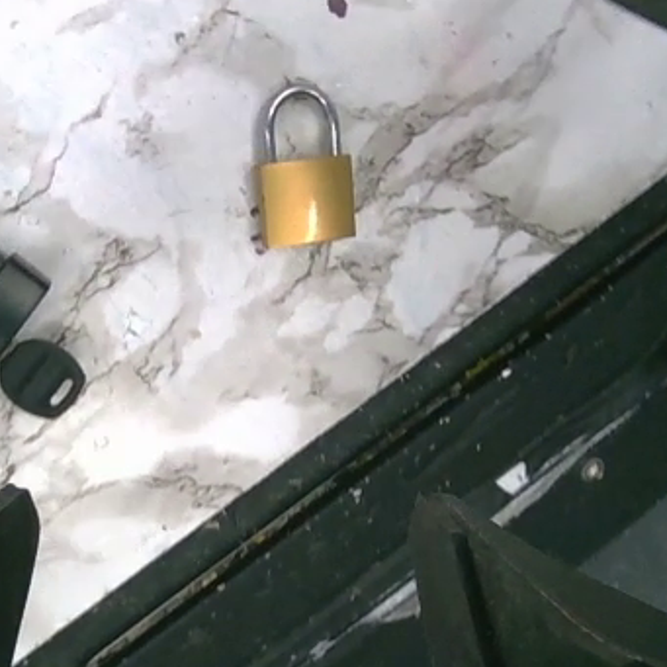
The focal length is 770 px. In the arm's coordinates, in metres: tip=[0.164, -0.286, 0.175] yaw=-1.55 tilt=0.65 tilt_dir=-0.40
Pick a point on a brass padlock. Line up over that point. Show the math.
Brass padlock: pixel (304, 194)
Going straight down, the gripper lands at: (116, 349)
Offset right in the image ≈ 0.070 m
Offset up in the image ≈ 0.058 m
Image right, in the arm's axes = (cos(yaw), sin(yaw)) = (cos(-1.55), sin(-1.55)) = (0.021, -1.000)
Image up, in the arm's axes = (-sin(yaw), cos(yaw)) = (1.000, 0.021)
Move = offset right × image right + offset up × image up = 0.070 × (0.021, -1.000) + 0.058 × (1.000, 0.021) = (0.059, -0.069) m
Goal = tip + move = (0.164, -0.286) + (0.059, -0.069) = (0.223, -0.355) m
Distance to move = √(0.059² + (-0.069)²) = 0.091 m
Lined up already (within 0.02 m)? 0.091 ≥ 0.02, so no
